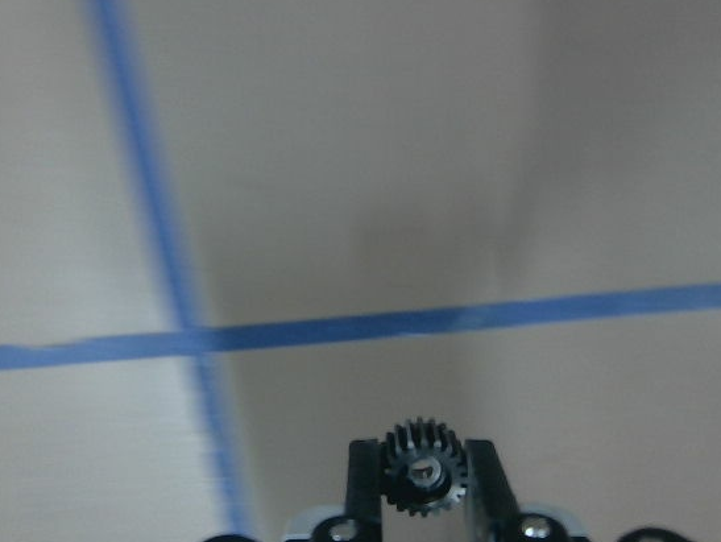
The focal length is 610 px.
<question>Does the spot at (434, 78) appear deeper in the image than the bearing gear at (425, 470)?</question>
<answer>Yes</answer>
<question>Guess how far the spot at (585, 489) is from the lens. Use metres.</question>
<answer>0.255 m</answer>
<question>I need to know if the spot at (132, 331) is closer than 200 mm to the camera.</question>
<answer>No</answer>
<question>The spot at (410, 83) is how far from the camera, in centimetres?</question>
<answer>20.8 cm</answer>
